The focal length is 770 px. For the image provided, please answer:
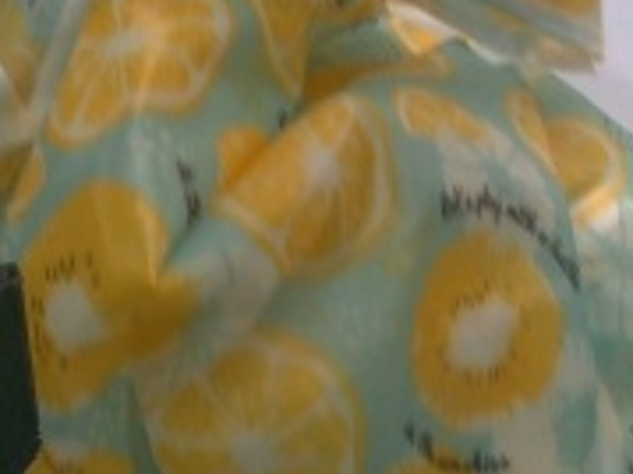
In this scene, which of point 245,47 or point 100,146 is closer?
point 100,146

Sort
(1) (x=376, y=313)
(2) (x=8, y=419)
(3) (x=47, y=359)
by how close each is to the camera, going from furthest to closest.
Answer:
(1) (x=376, y=313), (3) (x=47, y=359), (2) (x=8, y=419)

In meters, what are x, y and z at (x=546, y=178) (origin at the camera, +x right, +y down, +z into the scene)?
(0.061, -0.015, 0.203)

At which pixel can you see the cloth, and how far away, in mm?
[288,263], 148 mm

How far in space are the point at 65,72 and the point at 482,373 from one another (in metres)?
0.114

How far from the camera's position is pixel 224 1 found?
0.169m

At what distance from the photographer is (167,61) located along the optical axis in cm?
15.2

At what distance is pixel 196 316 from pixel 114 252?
0.059ft

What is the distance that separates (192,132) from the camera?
14.7 cm

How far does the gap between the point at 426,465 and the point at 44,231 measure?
0.317 feet

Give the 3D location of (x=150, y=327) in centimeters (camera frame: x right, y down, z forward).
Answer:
(-2.8, 1.5, 13.1)

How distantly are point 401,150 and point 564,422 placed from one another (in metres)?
0.079

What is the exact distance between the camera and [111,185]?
0.135 m

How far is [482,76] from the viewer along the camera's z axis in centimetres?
20.9

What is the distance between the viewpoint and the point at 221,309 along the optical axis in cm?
13.7

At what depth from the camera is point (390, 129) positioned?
17.4 centimetres

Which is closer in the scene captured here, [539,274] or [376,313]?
[376,313]

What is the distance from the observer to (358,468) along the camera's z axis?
0.165 m
